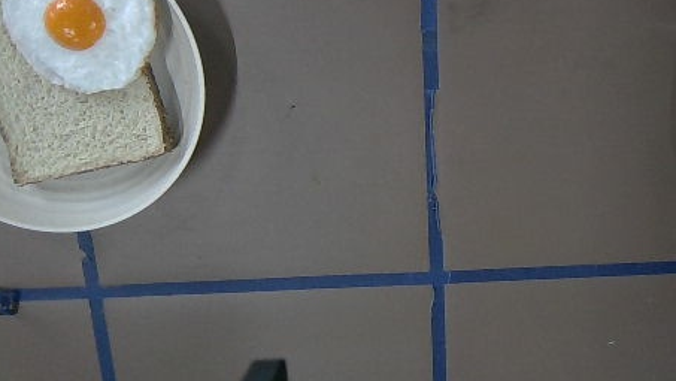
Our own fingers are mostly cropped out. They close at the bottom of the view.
Input: Give me the range from the camera to the plate located at [93, 199]. I need it in inches. Answer in JSON.
Output: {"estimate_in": 17.9}
Input: For pointing straight at the fried egg, is the needed shift up or down in the camera frame? Answer in JSON.
Output: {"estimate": "up"}
Input: lateral delta fingertips to the plate located at [93, 199]
I need it in inches. Answer in JSON. Count right as positive.
Output: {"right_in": -9.6}
Input: Compute the distance along the gripper's forward axis from the finger tips to the fried egg. I need it in inches. Answer in JSON.
Output: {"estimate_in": 10.1}
